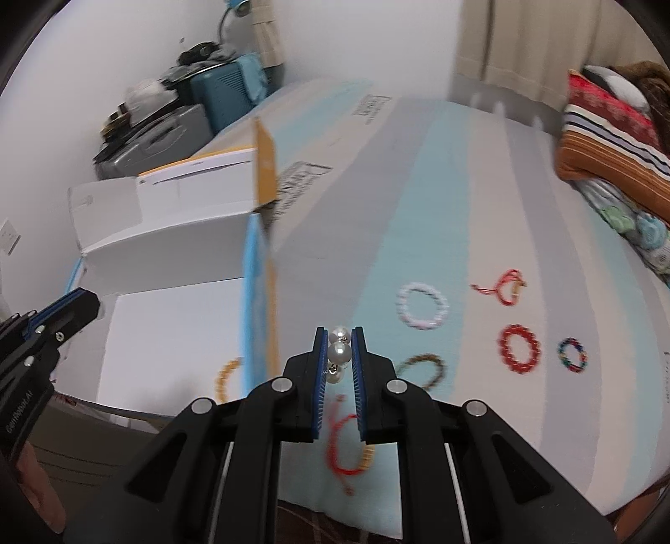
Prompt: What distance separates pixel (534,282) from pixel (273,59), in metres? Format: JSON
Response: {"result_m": 1.277}

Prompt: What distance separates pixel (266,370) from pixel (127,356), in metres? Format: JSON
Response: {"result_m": 0.269}

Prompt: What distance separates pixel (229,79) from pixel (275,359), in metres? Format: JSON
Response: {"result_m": 1.065}

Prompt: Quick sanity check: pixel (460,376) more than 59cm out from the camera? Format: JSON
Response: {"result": false}

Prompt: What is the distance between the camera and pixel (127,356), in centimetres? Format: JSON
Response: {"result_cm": 28.4}

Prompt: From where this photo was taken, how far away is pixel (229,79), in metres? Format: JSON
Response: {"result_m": 0.750}

